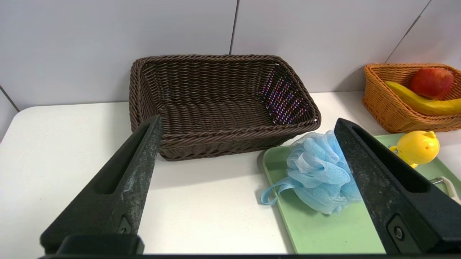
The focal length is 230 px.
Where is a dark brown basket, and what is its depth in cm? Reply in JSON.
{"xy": [234, 105], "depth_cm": 49.8}
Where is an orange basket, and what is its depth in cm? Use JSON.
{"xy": [396, 116], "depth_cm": 48.7}
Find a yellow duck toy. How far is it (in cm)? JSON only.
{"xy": [416, 148], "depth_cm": 35.4}
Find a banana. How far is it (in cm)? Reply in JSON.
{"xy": [429, 107], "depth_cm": 54.5}
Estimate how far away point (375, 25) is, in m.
0.478
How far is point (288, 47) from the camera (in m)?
0.472
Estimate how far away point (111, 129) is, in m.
0.428
